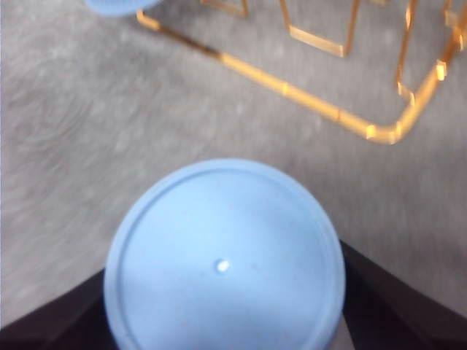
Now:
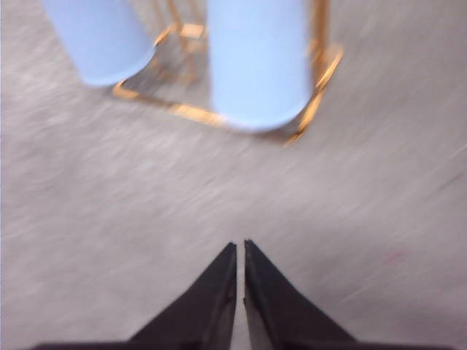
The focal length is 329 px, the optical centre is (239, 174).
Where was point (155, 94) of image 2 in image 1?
[189, 28]
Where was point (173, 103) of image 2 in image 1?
[212, 47]
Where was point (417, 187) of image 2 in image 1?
out of view
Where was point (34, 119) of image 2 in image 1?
[35, 46]
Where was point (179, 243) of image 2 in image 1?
hidden
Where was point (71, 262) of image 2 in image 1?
[60, 266]
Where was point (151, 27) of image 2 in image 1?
out of view
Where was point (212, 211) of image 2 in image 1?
hidden
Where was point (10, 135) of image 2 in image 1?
[6, 66]
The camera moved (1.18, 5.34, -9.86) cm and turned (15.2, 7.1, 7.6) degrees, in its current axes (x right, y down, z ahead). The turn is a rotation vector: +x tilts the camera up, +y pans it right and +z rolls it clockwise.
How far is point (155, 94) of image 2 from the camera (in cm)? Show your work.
Same point in image 1: (189, 28)
Lens distortion: small
With the camera's turn undone = (189, 28) rotated by (-15.2, -7.1, -7.6) degrees = (139, 131)
Shift in y = 131 - 94 = 37 px
Pixels from centre = 131 - 174 = -43 px
Depth = (focal length × move down - pixels from centre × move ahead) / shift = (329 × 5.34 - (-43) × (-9.86)) / 37 = (1756.86 - 423.98) / 37 = 1332.88 / 37 = 36.0 cm
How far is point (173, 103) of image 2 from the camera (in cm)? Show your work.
Same point in image 1: (212, 47)
Lens distortion: small
With the camera's turn undone = (212, 47) rotated by (-15.2, -7.1, -7.6) degrees = (163, 145)
Shift in y = 145 - 103 = 42 px
Pixels from centre = 145 - 174 = -29 px
Depth = (focal length × move down - pixels from centre × move ahead) / shift = (329 × 5.34 - (-29) × (-9.86)) / 42 = (1756.86 - 285.94) / 42 = 1470.92 / 42 = 35.0 cm
